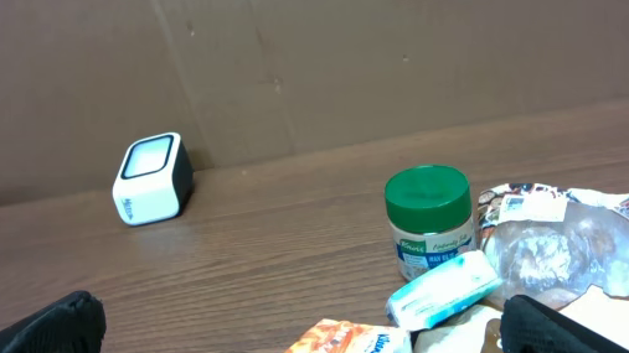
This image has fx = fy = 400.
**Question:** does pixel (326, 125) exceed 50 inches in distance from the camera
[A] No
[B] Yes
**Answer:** A

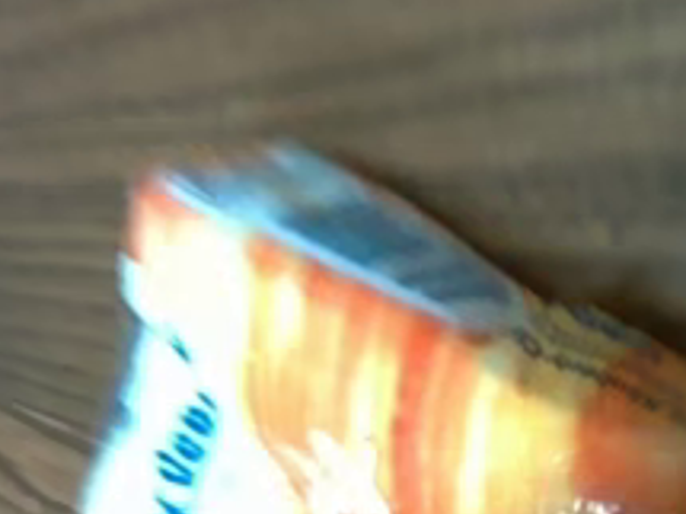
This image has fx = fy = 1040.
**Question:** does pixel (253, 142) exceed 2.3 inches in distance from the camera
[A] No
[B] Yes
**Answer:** B

